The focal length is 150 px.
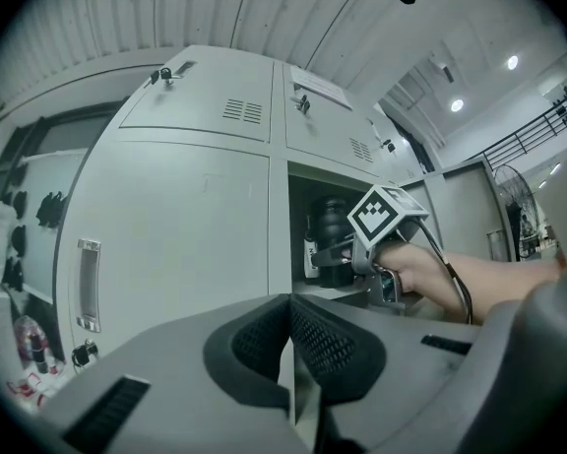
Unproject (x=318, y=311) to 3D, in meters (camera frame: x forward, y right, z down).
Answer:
(0.082, 0.021, 0.051)

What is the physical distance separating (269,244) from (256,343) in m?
0.122

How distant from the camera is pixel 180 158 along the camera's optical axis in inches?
6.64

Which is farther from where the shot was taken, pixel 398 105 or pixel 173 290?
pixel 398 105

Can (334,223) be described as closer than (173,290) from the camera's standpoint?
No

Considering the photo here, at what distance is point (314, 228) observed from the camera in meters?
0.317

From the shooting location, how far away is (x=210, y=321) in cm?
6.7

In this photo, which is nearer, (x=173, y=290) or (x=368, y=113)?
(x=173, y=290)

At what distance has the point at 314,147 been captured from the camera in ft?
0.862

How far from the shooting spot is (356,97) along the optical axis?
0.466 metres

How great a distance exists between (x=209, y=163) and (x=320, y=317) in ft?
0.693

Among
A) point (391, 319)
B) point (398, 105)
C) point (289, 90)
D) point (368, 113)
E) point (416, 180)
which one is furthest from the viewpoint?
point (398, 105)

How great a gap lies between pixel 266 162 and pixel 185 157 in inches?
4.56

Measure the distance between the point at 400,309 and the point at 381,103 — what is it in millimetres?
4855

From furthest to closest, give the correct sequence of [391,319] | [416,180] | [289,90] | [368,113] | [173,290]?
[368,113] → [289,90] → [416,180] → [173,290] → [391,319]

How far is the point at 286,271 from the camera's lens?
185mm

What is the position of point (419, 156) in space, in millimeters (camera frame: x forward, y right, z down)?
(3120, 3970, -2055)

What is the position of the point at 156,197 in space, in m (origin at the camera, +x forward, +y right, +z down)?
(0.148, -0.155, -0.035)

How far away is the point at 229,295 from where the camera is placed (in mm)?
155

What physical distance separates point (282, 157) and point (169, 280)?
0.229m

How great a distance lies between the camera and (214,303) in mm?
147

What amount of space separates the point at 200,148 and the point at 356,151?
338mm

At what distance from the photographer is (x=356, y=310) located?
3.06 inches
